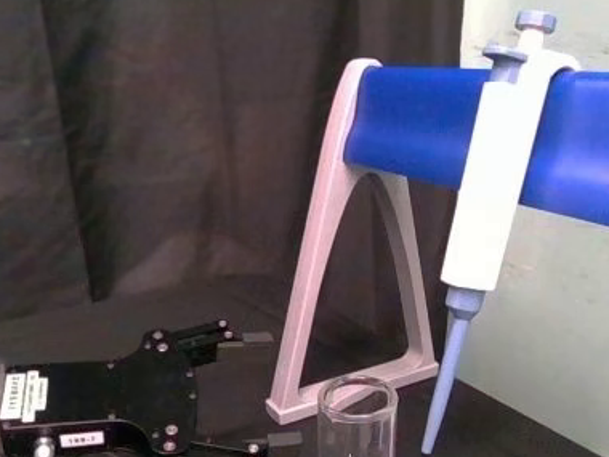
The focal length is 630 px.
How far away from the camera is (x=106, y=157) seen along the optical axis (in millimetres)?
733

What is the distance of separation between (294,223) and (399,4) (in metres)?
0.305

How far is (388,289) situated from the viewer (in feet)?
2.999

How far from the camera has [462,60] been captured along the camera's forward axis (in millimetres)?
878

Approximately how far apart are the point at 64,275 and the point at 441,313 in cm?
52.3

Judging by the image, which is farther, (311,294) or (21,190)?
(21,190)

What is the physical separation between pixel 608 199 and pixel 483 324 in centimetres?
66.9

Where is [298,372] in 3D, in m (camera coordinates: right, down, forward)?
(-0.004, 0.117, 0.502)

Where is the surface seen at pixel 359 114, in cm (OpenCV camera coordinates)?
(3.9, -8.0, 45.8)

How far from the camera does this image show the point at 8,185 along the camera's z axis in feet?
2.197

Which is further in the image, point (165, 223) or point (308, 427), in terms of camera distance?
point (165, 223)

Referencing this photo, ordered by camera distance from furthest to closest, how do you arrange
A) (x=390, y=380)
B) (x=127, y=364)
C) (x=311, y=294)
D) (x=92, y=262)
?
(x=92, y=262)
(x=390, y=380)
(x=311, y=294)
(x=127, y=364)

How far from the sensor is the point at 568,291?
793 mm

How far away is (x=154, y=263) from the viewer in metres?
0.800

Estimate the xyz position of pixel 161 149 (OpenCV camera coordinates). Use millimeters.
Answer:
(-171, -92, 764)

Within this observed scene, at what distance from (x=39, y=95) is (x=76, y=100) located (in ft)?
0.136

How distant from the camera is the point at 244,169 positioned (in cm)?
81.2

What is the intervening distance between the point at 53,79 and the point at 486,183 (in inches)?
20.31

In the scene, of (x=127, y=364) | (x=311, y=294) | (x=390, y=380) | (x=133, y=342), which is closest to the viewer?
(x=127, y=364)

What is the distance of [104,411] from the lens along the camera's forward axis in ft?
1.027

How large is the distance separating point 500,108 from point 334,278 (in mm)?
604

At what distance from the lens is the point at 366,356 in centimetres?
61.0

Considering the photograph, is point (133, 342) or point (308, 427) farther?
point (133, 342)
